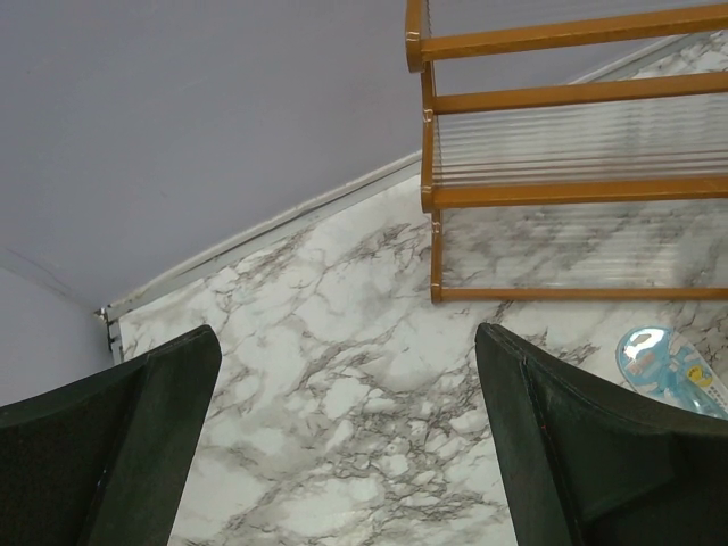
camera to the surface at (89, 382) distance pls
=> Depth: 9.4 centimetres.
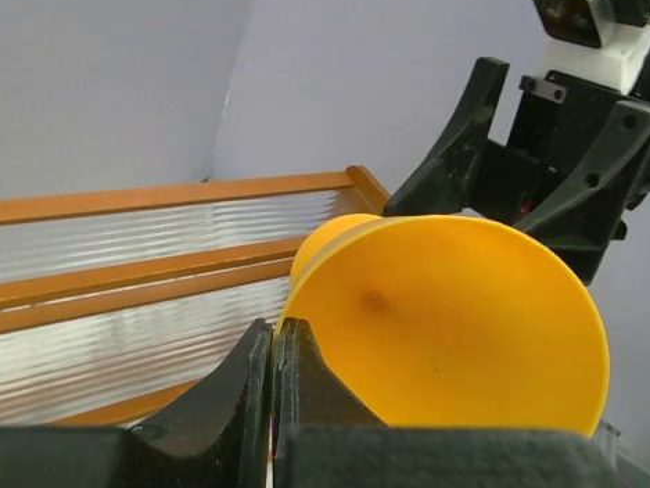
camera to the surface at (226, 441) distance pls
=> Depth: 6.6 centimetres.
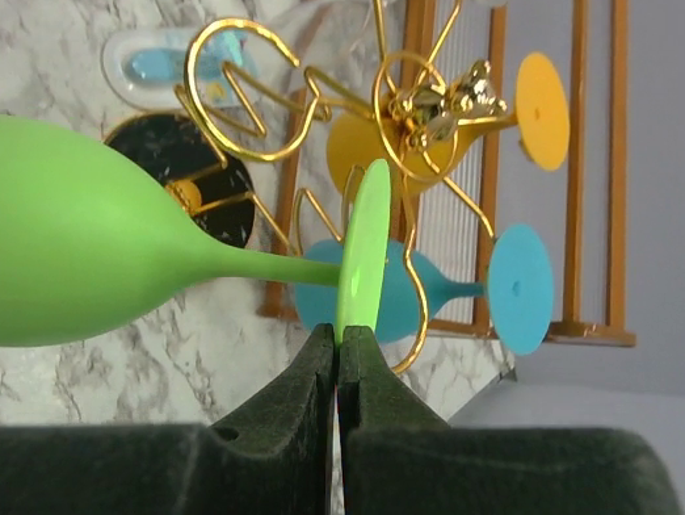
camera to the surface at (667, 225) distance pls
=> Depth: 65.7 centimetres.
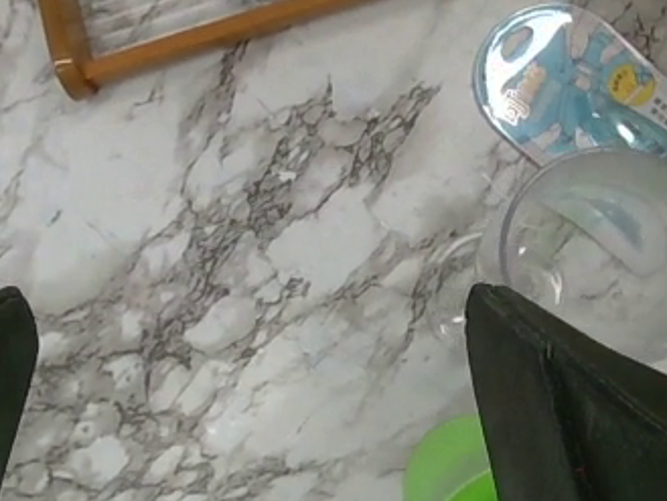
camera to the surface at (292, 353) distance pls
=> Depth: 40.6 centimetres.
